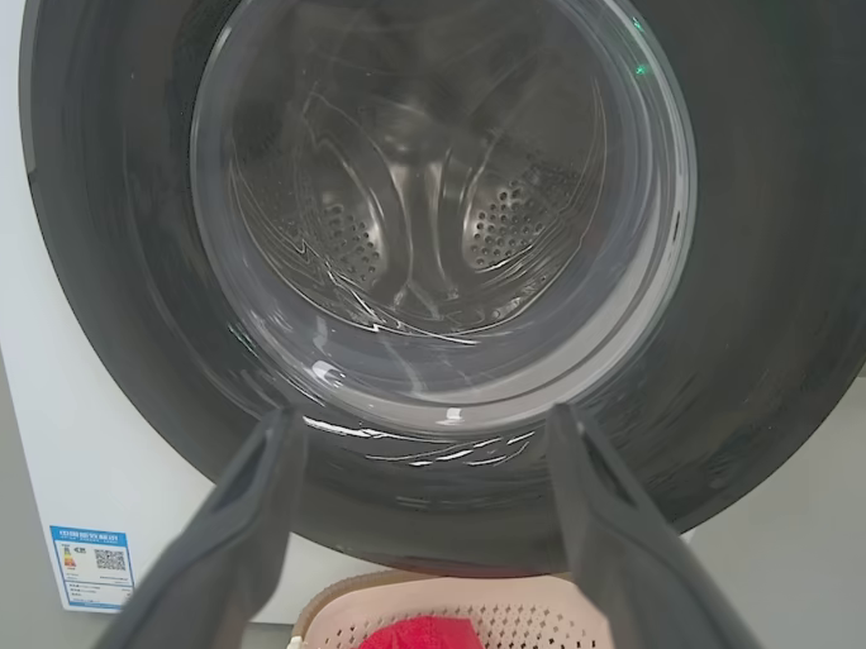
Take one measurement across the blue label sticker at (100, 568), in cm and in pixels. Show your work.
Physical span ≈ 7.0 cm
Endpoints: (58, 568), (131, 568)
Apparent span = 131 − 58 = 73 px
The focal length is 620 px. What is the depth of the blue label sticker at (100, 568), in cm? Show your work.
Distance from the camera = focal length × physical span ÷ apparent span = 620 × 7.0 ÷ 73 = 59.5 cm
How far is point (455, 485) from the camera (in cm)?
44.7
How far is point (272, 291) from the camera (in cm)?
45.4
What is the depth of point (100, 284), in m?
0.393
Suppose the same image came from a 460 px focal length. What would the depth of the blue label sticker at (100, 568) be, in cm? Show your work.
Distance from the camera = focal length × physical span ÷ apparent span = 460 × 7.0 ÷ 73 = 44.1 cm
